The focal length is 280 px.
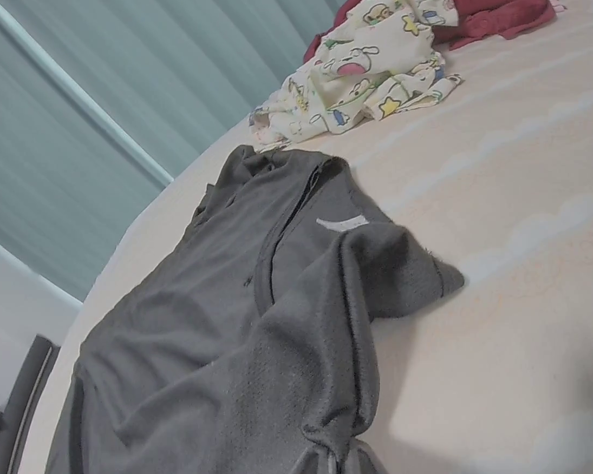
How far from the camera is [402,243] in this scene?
0.363 ft

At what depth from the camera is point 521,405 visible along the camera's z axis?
0.060 meters

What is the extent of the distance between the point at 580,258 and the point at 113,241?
239.4 centimetres

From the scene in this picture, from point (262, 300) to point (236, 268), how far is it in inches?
2.55

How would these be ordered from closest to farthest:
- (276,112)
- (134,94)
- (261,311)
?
(261,311) → (276,112) → (134,94)

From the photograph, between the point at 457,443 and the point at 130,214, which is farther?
the point at 130,214

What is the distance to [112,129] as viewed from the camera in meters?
1.510

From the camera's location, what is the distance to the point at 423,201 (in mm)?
155

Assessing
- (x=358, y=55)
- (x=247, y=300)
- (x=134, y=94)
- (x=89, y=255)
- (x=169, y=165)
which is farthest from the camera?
(x=89, y=255)

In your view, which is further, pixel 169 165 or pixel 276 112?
pixel 169 165

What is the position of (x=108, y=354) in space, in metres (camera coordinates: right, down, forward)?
(-0.262, 0.145, 0.326)

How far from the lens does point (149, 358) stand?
23.1cm

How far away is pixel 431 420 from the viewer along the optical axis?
0.246 feet

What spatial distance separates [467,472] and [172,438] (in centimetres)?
16.4

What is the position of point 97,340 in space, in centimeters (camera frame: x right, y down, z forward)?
(-34.3, 15.7, 40.5)

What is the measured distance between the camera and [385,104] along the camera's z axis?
267 millimetres

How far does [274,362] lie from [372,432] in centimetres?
5.0

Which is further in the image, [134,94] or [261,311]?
[134,94]

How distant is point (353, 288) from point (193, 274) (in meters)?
0.227

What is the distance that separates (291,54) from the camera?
4.514ft

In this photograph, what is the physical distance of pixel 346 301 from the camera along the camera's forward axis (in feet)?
0.344

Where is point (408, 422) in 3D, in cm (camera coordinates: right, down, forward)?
(3.9, 6.4, 8.0)

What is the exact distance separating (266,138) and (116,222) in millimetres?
1893
